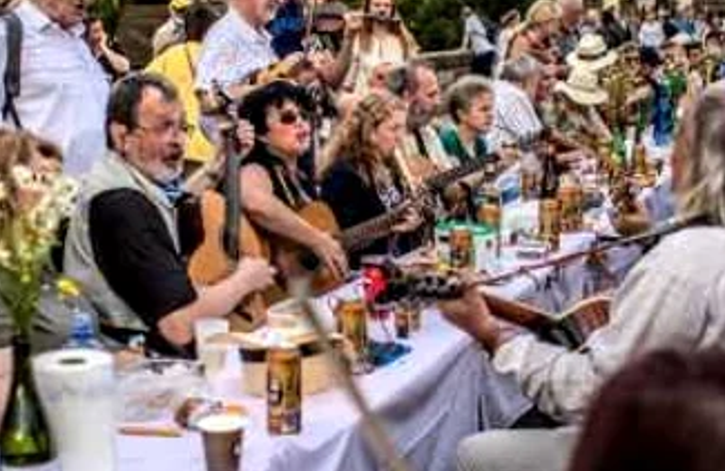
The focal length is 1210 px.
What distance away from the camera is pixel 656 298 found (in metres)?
3.08

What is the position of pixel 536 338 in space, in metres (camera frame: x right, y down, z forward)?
(0.54, 0.32, 3.75)

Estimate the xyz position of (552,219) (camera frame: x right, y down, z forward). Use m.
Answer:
(0.91, -0.08, 5.78)

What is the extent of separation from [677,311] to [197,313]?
1570 millimetres

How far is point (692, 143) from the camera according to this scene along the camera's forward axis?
130 inches

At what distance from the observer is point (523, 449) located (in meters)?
3.65

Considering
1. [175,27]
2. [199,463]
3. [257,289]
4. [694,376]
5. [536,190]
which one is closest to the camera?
[694,376]

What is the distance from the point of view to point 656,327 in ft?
10.0

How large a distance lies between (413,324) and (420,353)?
265 millimetres

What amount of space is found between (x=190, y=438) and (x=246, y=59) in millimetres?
4019

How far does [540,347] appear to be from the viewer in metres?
3.47

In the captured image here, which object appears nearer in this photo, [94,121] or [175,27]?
[94,121]

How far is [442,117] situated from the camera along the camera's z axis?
7.40 meters

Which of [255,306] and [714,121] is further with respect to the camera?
[255,306]

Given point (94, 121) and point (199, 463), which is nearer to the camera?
point (199, 463)

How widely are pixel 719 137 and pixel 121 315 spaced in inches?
78.1

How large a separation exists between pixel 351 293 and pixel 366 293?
0.21ft

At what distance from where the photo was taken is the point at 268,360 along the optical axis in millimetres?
3011

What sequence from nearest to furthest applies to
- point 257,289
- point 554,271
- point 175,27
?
point 257,289
point 554,271
point 175,27

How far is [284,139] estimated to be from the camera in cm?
494

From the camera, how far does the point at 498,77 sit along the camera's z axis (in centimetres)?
1007

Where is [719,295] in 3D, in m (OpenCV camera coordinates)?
(0.90, 0.15, 3.02)

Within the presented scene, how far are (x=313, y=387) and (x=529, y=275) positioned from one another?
199 cm
